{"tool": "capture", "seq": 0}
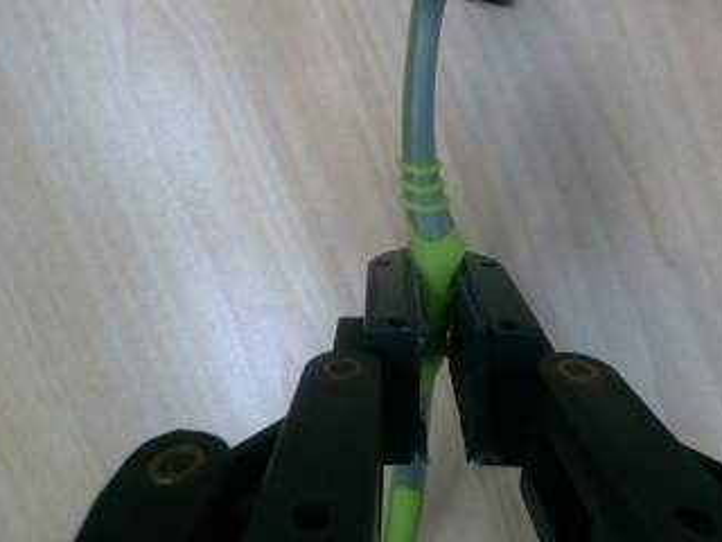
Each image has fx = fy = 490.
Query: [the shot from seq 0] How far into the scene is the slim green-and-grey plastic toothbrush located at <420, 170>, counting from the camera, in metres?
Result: Roughly 0.092 metres
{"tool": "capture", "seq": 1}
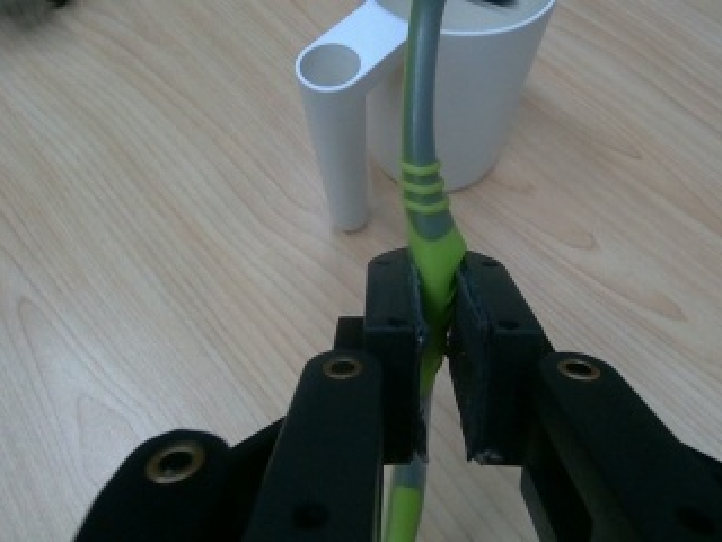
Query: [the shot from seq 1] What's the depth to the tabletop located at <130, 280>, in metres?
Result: Roughly 0.236 metres
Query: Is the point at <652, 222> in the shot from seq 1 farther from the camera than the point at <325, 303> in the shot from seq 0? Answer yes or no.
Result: Yes
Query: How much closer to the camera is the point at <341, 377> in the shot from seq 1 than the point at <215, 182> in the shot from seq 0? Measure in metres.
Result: 0.089 metres
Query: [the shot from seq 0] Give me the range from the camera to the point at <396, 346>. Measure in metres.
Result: Roughly 0.078 metres
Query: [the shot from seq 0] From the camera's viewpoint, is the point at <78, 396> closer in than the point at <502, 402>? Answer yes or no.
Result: No
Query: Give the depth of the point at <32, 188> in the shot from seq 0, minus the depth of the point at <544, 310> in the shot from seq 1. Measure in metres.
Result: -0.061 metres
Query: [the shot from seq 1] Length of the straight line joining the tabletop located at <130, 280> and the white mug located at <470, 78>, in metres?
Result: Roughly 0.177 metres
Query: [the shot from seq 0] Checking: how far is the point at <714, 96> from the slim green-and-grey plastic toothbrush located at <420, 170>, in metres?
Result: Roughly 0.125 metres
